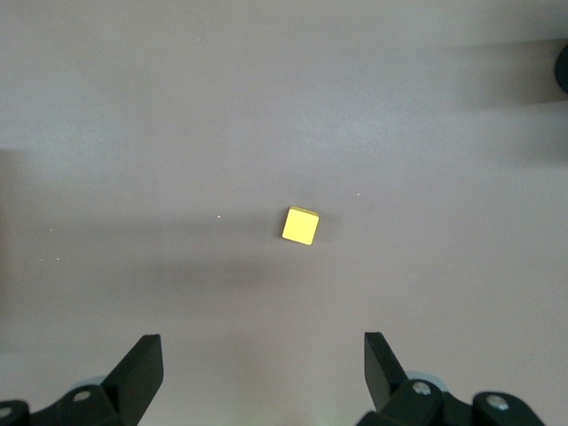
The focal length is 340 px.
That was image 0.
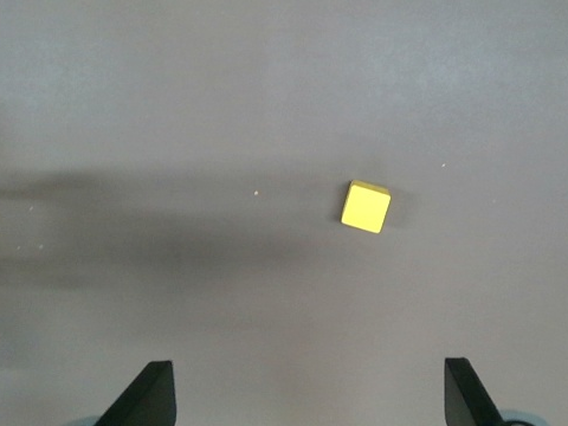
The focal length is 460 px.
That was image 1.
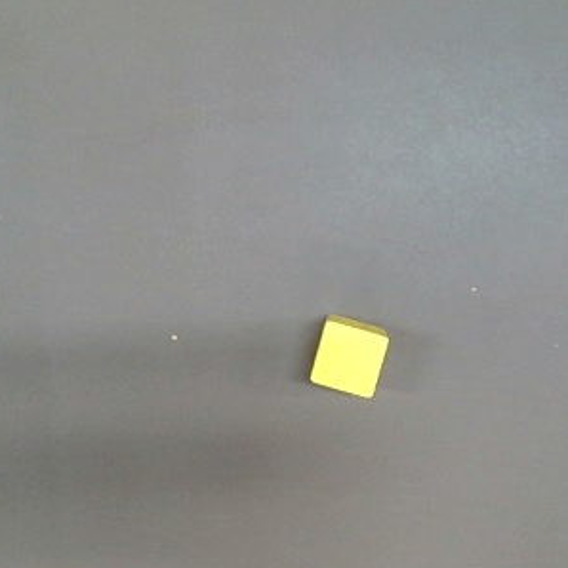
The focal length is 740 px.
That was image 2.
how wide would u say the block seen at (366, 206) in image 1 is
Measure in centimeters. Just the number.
5.4
